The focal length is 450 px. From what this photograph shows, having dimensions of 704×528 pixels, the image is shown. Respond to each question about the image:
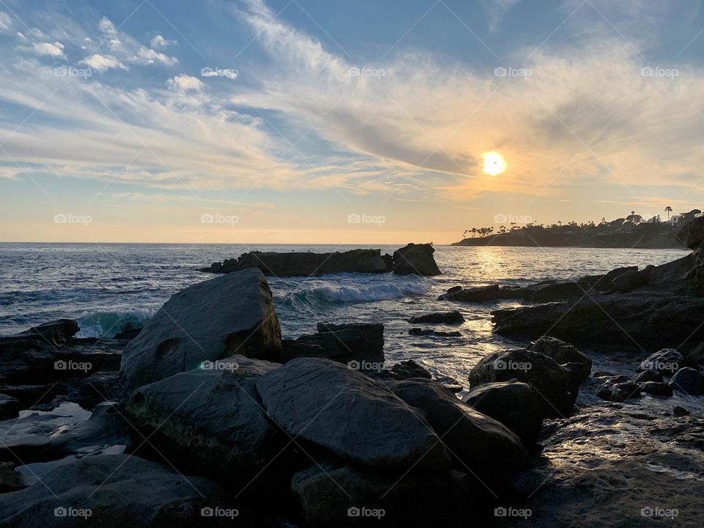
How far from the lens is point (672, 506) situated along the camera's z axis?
14.4 feet

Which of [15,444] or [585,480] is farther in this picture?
[15,444]

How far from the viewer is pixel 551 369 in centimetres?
845

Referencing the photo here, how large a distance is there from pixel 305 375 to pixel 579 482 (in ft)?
11.2

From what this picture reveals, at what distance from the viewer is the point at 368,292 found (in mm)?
35375

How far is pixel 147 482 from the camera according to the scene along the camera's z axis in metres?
4.65

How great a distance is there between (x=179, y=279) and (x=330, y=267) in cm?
1888

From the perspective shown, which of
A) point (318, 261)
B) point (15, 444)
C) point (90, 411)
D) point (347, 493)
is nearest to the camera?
point (347, 493)

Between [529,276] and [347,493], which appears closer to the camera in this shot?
[347,493]

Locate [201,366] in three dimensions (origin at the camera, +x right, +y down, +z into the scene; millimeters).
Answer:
(-2514, 1707, 7539)

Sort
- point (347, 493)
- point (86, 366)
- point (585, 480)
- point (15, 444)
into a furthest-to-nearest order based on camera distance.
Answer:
point (86, 366)
point (15, 444)
point (585, 480)
point (347, 493)

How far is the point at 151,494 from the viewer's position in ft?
14.4

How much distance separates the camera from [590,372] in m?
10.7

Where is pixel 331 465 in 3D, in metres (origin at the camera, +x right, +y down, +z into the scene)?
(-0.22, 2.07, 4.66)

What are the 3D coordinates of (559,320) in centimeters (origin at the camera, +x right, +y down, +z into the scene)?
(760, 206, 1658)

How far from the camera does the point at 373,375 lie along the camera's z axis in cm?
1062

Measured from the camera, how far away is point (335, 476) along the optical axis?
4.46 meters

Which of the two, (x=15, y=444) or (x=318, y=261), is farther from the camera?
(x=318, y=261)

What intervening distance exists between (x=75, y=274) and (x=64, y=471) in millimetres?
50004

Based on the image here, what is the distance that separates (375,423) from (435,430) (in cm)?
119

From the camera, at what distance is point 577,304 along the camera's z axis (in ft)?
54.1

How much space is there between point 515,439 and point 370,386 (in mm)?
2030

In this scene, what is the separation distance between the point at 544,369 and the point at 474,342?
8.30m
